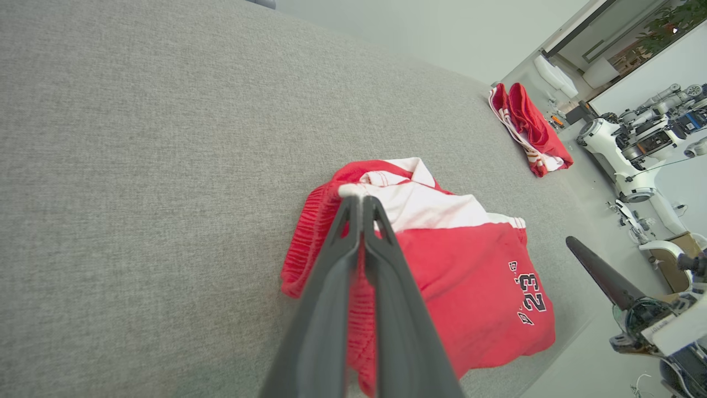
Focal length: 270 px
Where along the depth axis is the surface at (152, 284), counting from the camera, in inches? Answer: Approximately 5.4 inches
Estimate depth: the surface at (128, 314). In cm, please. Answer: Approximately 12.7 centimeters
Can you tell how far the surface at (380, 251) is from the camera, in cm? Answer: Approximately 7.6 centimeters
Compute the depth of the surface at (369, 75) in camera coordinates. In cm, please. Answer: Approximately 33.7 centimeters
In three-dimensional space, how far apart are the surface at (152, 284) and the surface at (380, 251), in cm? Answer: Approximately 13.2 centimeters
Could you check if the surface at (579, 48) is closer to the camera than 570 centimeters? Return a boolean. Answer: True
